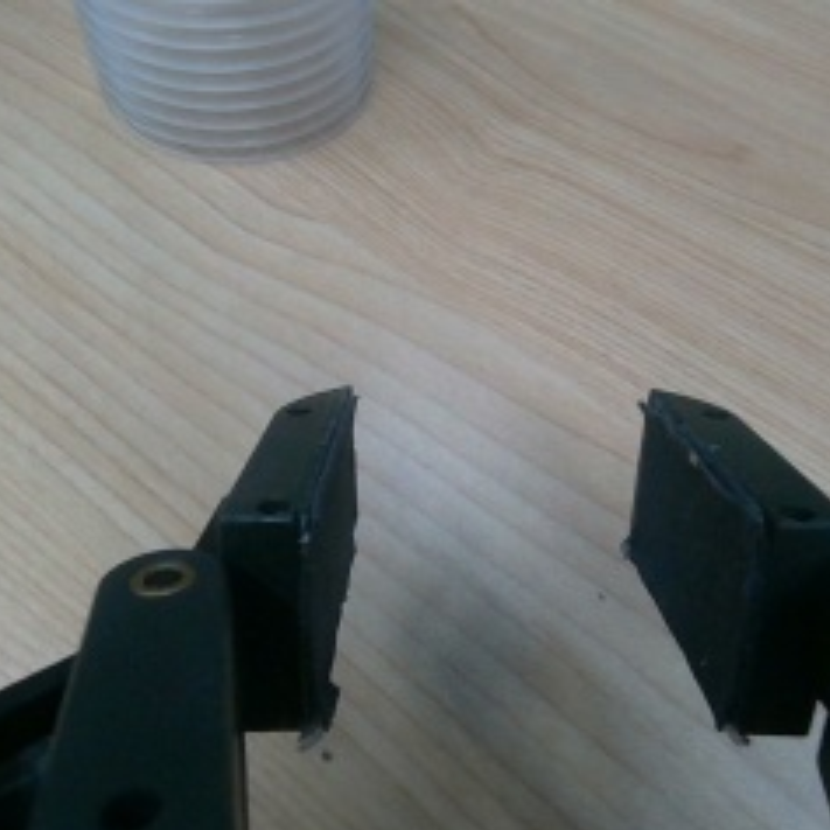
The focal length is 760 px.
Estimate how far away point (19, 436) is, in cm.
14.1
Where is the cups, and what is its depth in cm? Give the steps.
Location: (229, 68)
Edge pixels: (103, 78), (369, 78)
Size in pixels = 369 - 103 = 266 px
Physical size ≈ 6.3 cm
Distance from the camera = focal length · physical size / size in pixels = 760 · 6.3 / 266 = 18.0 cm
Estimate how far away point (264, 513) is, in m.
0.07
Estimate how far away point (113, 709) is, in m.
0.05
